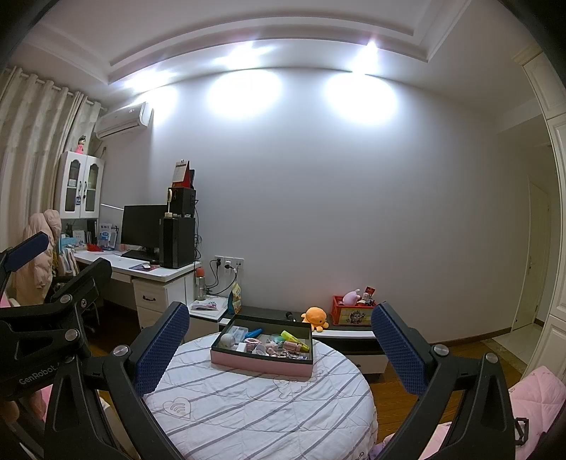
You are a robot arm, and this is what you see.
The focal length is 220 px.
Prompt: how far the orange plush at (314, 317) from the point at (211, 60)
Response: 7.6 ft.

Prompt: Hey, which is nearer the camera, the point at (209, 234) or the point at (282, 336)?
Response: The point at (282, 336).

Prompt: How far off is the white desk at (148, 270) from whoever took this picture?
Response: 4.2 ft.

